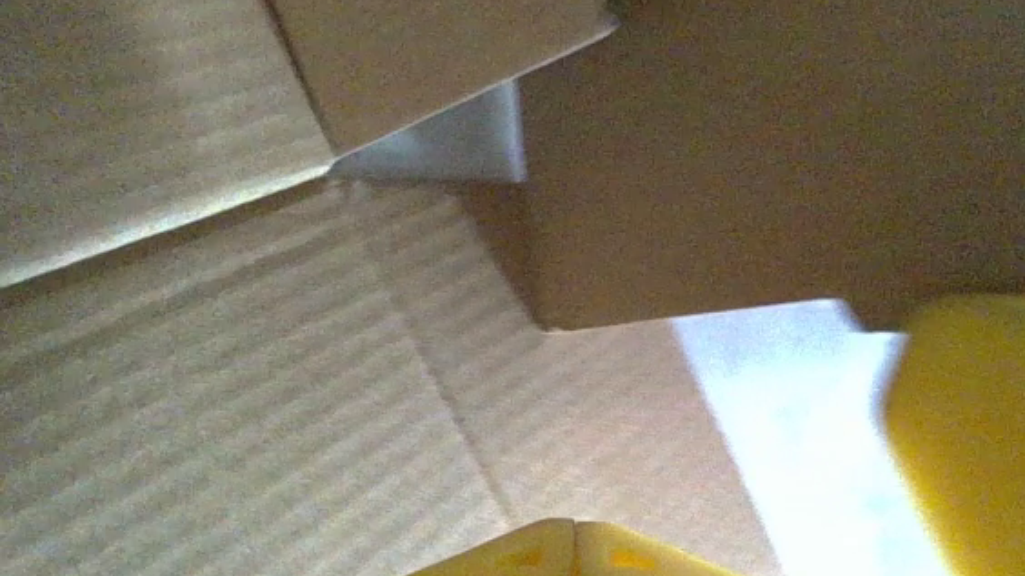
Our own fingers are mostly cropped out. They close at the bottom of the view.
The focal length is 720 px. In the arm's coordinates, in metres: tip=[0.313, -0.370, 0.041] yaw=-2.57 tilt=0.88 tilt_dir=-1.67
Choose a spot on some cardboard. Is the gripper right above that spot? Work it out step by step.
Cardboard: at (277, 404)
Where the gripper would land: (575, 557)
Gap right in the image: about -0.033 m
Gap up in the image: about 0.019 m
Image right, in the arm's axes = (cos(yaw), sin(yaw)) = (cos(-2.57), sin(-2.57)) = (-0.841, -0.541)
Image up, in the arm's axes = (-sin(yaw), cos(yaw)) = (0.541, -0.841)
Move = gap right * image right + gap up * image up = -0.033 * (-0.841, -0.541) + 0.019 * (0.541, -0.841) = (0.038, 0.002) m
Goal = tip + move = (0.313, -0.370) + (0.038, 0.002) = (0.351, -0.368) m
Length of the move = sqrt(0.038^2 + 0.002^2) = 0.038 m
Lined up (within 0.02 m)? 0.038 >= 0.02, so no
